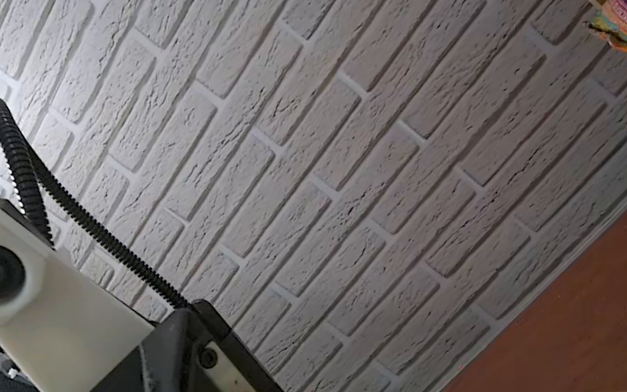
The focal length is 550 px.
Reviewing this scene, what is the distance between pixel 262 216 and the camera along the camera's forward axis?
2.440ft

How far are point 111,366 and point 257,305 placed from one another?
550 mm

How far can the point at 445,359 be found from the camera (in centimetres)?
78.7

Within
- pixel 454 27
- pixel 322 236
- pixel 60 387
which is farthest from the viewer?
pixel 322 236

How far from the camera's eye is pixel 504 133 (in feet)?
2.368

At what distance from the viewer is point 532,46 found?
2.301ft

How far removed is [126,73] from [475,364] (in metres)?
0.553

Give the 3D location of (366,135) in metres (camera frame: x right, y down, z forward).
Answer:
(0.060, -0.066, 0.721)

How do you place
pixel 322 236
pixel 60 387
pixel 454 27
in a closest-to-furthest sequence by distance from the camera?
pixel 60 387
pixel 454 27
pixel 322 236

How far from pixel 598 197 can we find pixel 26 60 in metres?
0.738

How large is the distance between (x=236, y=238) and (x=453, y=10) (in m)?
0.368

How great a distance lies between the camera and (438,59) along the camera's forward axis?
0.703m

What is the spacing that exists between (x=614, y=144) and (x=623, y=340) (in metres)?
0.278

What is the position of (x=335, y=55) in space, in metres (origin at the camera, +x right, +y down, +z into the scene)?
(0.019, -0.152, 0.701)

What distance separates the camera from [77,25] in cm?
69.0

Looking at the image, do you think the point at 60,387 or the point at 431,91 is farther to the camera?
the point at 431,91

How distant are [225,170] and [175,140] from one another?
0.074 m

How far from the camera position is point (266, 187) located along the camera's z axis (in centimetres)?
73.6

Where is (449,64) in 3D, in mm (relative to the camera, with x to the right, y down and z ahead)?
(153, -139, 704)

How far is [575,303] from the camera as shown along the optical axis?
616 millimetres

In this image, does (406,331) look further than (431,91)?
Yes

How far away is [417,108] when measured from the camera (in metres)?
0.715
